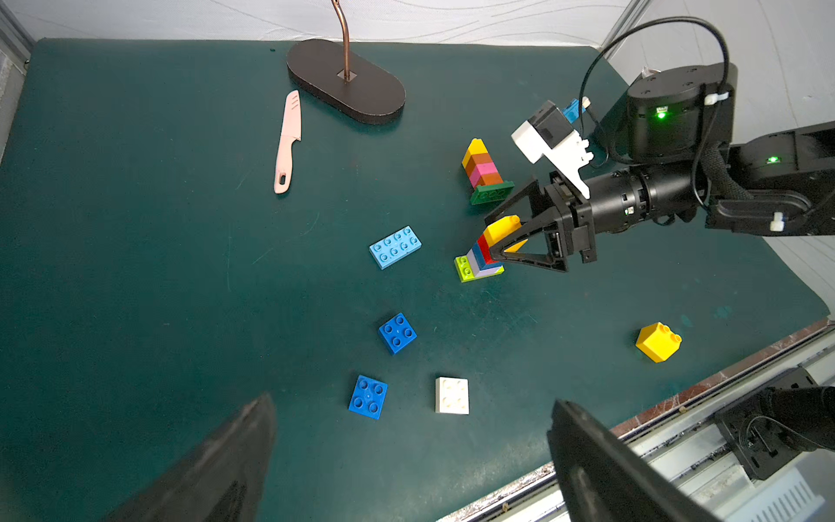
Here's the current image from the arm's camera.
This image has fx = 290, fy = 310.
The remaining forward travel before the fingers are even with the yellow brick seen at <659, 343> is 8.8 inches.
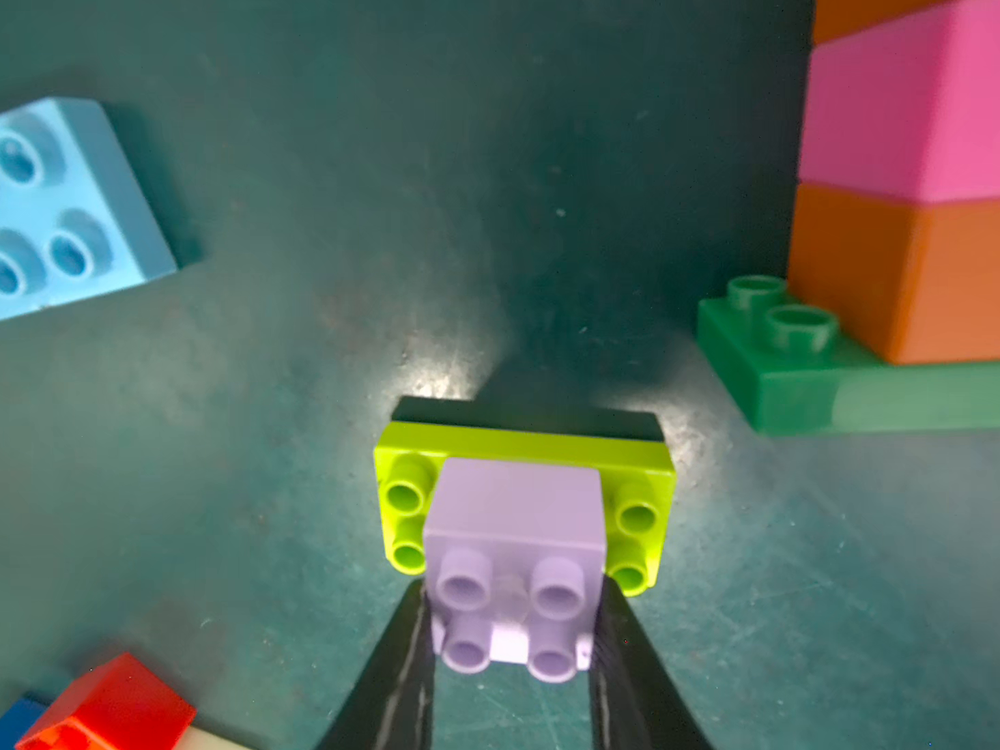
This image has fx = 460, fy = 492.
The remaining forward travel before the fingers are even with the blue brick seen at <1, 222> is 0.9 inches.
